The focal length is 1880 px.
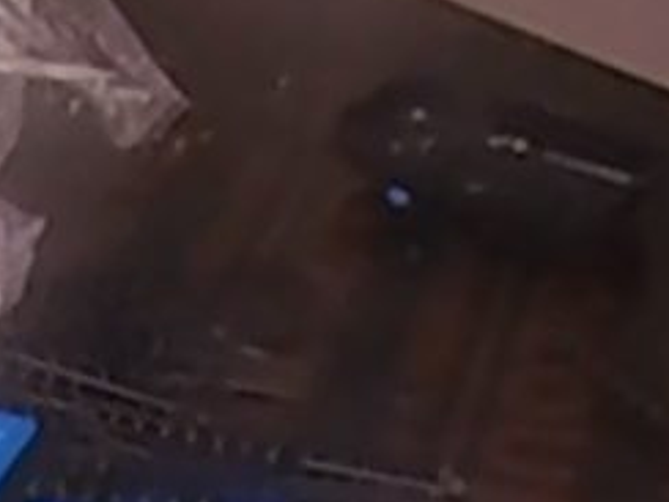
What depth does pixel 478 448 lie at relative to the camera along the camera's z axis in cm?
55.2

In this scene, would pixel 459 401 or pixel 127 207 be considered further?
pixel 127 207

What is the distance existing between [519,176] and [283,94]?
119mm

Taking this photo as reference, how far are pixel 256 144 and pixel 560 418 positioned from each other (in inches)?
7.29

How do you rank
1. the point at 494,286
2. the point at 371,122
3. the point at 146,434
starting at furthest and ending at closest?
the point at 371,122 → the point at 494,286 → the point at 146,434

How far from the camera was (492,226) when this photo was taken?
648mm

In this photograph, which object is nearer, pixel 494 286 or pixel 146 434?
pixel 146 434

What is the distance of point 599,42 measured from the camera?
204.1 centimetres

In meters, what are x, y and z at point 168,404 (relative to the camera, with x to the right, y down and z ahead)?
(-0.048, 0.044, 0.541)

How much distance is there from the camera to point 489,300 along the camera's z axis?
0.618 m

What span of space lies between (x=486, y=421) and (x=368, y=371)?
41 mm

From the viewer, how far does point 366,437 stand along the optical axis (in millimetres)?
551

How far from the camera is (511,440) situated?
55.7cm

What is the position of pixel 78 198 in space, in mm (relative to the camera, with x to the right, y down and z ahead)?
(-91, -18, 668)

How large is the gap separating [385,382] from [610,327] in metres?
0.079

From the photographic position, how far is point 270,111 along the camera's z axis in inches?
28.56

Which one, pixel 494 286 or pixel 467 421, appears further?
pixel 494 286

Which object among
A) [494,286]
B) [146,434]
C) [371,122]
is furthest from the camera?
[371,122]

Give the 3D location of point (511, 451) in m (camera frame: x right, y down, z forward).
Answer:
(0.050, 0.057, 0.552)

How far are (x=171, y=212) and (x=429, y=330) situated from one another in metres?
0.116

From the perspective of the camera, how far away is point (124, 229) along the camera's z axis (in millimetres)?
660

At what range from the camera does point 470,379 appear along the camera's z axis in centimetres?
58.1
